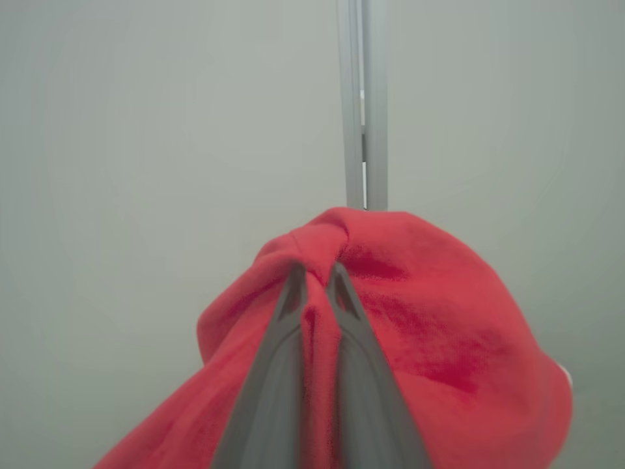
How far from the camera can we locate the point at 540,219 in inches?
22.69

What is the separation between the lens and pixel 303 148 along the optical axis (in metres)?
0.484

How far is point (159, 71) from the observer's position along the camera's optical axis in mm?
424

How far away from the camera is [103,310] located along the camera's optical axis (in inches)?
20.21

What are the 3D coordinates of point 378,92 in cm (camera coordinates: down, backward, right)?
(-21.3, -47.5, 9.9)

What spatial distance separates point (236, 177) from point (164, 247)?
15.5 centimetres

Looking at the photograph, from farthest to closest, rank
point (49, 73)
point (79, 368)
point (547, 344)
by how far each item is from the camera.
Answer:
point (547, 344), point (79, 368), point (49, 73)

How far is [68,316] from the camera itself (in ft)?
1.660

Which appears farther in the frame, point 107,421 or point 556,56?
point 107,421

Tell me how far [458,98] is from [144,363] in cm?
67.1

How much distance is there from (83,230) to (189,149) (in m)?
0.195

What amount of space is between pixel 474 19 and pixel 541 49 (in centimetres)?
12.9

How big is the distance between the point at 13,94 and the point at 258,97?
0.312 metres

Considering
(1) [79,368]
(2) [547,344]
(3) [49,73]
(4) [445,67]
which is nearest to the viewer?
(3) [49,73]

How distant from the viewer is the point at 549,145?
21.06 inches

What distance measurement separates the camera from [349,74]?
461 mm

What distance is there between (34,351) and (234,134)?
18.41 inches

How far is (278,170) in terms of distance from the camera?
1.606ft

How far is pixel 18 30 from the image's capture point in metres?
0.383

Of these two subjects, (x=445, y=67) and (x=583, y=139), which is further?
(x=583, y=139)

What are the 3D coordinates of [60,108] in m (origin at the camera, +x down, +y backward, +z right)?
(-0.165, -0.418, -0.330)

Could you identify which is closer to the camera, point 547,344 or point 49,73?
point 49,73

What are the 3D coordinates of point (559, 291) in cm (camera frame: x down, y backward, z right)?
(11.4, -62.5, 49.2)
